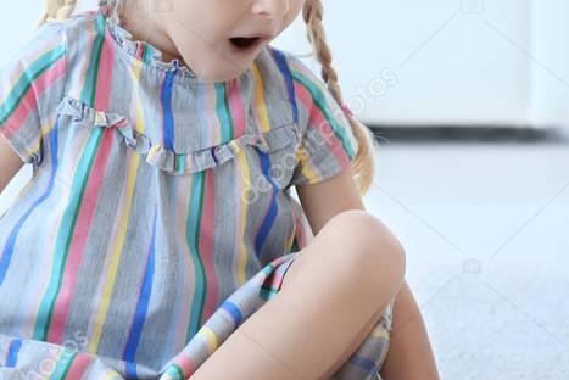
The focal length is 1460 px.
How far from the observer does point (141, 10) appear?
39.6 inches

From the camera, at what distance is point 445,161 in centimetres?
239

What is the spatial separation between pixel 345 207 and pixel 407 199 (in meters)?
1.00

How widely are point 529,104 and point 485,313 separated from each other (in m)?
1.17

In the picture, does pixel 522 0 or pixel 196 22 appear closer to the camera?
pixel 196 22

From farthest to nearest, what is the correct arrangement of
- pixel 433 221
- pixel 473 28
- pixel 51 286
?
1. pixel 473 28
2. pixel 433 221
3. pixel 51 286

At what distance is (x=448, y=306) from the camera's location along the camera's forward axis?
140 cm

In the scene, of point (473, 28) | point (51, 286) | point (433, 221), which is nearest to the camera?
point (51, 286)

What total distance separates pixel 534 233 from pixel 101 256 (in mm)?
928

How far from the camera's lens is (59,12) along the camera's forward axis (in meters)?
1.04

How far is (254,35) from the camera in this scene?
930 millimetres

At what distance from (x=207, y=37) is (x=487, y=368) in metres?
0.41

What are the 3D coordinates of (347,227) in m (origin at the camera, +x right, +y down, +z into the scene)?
(0.04, 0.02, 0.88)

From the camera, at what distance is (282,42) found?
2.45m

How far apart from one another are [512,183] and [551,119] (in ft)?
1.21

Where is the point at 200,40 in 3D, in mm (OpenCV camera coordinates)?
(-54, -96, 945)

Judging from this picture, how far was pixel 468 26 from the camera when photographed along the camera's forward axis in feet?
7.98

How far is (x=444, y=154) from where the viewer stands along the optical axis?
8.15ft

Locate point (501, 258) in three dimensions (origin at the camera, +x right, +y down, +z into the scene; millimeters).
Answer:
(235, 75, 1594)

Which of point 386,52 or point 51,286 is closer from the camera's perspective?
point 51,286

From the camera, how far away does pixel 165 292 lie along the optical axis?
0.93 m

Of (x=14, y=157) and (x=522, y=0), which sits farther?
(x=522, y=0)

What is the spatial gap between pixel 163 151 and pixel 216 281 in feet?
0.30
